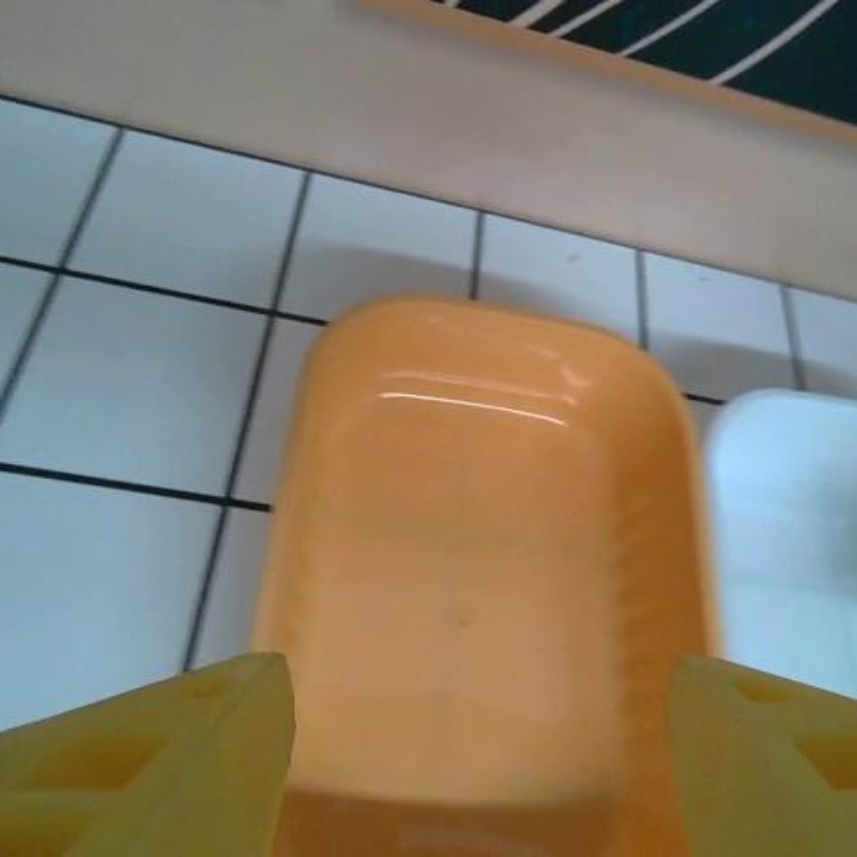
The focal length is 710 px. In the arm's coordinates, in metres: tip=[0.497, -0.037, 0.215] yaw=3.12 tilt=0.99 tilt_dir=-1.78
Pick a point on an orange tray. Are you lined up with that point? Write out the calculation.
Orange tray: at (486, 593)
Where the gripper would land if it went straight down: (335, 770)
Offset right in the picture ≈ 0.058 m
Offset up in the picture ≈ 0.071 m
Picture right, in the arm's axes = (cos(yaw), sin(yaw)) = (cos(3.12), sin(3.12)) = (-1.000, 0.022)
Picture up, in the arm's axes = (-sin(yaw), cos(yaw)) = (-0.022, -1.000)
Move = offset right · picture right + offset up · picture up = 0.058 · (-1.000, 0.022) + 0.071 · (-0.022, -1.000) = (-0.060, -0.070) m
Target = tip + move = (0.497, -0.037) + (-0.060, -0.070) = (0.437, -0.107) m
Distance to move = √((-0.060)² + (-0.070)²) = 0.092 m
Lined up (within 0.02 m)? 0.092 ≥ 0.02, so no
